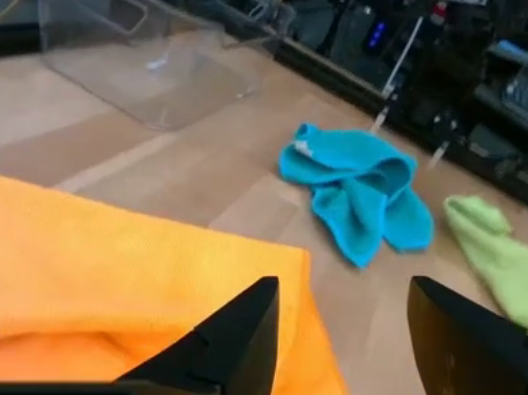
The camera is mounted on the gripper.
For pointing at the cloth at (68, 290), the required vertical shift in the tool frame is down.
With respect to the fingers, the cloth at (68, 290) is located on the left.
